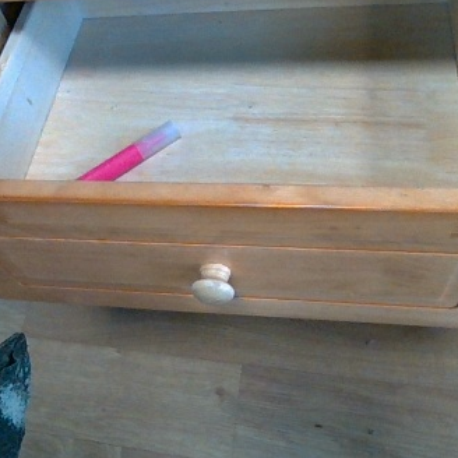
How far should the end effector advance along its axis to be level with the pink marker at pixel (131, 154)? [inches] A rough figure will do. Just the number.
12
The pink marker at pixel (131, 154): left or right of the hand?
left
gripper pushed 12 inches where it points... still short of the open wooden drawer at pixel (242, 238)? (Y/N)
N
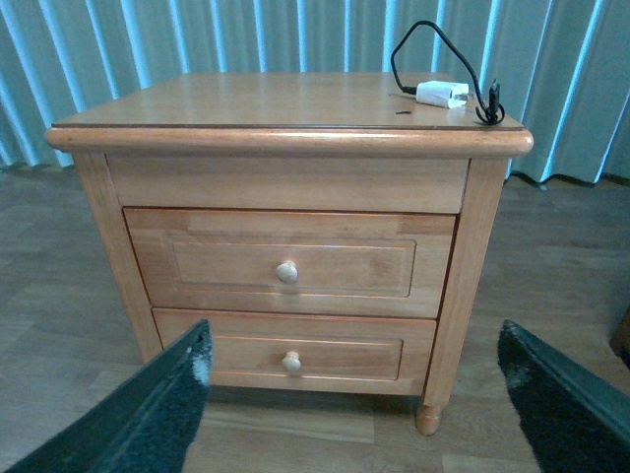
How far should the end effector advance along its axis to be level with the taller panelled drawer at pixel (290, 263)? [inches] A rough figure will do. Just the number.
12
The taller panelled drawer at pixel (290, 263): left or right of the hand?
left
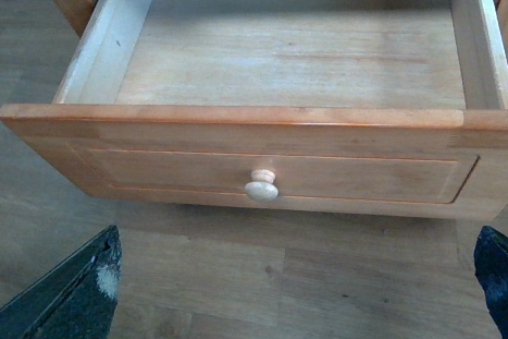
How far should the end effector advance along its axis to be level with the drawer at pixel (286, 118)? [inches] A rough figure will do. Just the number.
6
